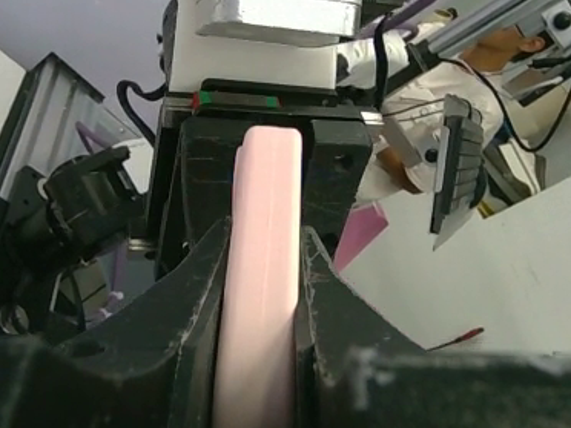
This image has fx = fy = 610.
**Work out which of the surface at <134, 327> and the surface at <37, 215> is closer to the camera.
[A] the surface at <134, 327>
[B] the surface at <37, 215>**
[A] the surface at <134, 327>

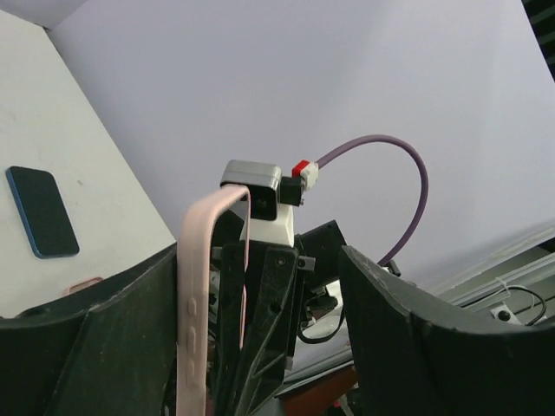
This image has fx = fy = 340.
**Work out which of the surface at <375, 85> and the surface at <368, 269> is closer to the camera.
[A] the surface at <368, 269>
[B] the surface at <375, 85>**
[A] the surface at <368, 269>

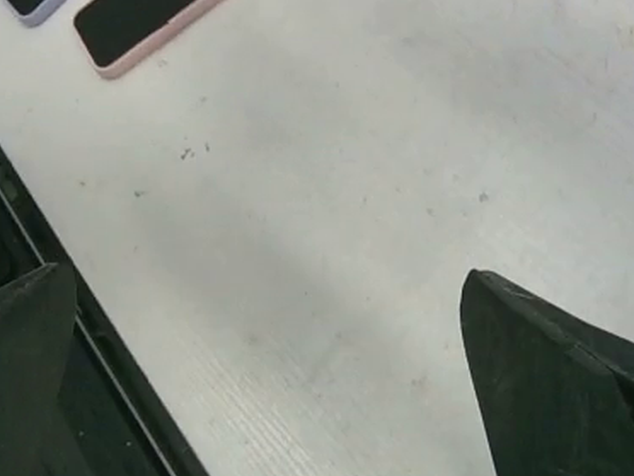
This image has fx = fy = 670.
**Work out which of the surface at <489, 52> and the surface at <62, 40> is closer to the camera.
[A] the surface at <489, 52>
[B] the surface at <62, 40>**
[A] the surface at <489, 52>

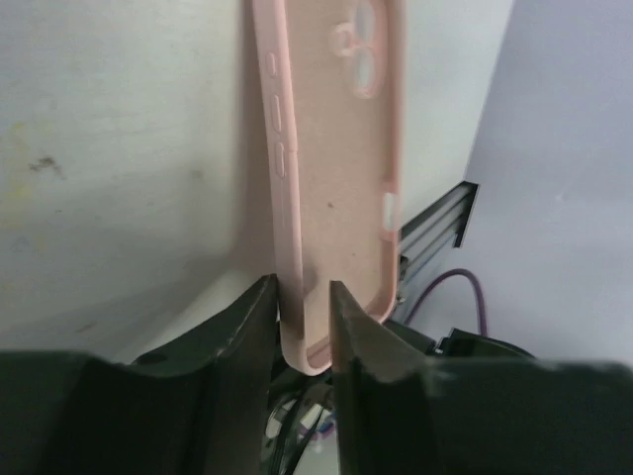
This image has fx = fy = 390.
**Work out which of the surface at <230, 186> and the surface at <600, 356> is closer to the camera.
[A] the surface at <600, 356>
[B] the surface at <230, 186>**
[B] the surface at <230, 186>

